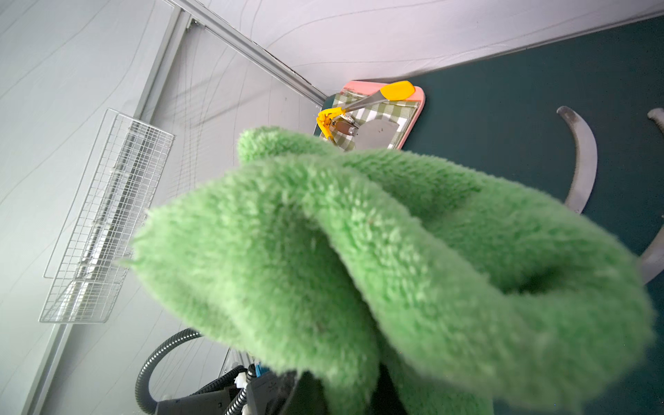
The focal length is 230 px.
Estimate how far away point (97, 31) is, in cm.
46.5
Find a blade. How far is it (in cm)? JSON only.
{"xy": [584, 139], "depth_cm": 24.5}
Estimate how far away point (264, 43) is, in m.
0.59
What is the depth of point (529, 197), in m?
0.07
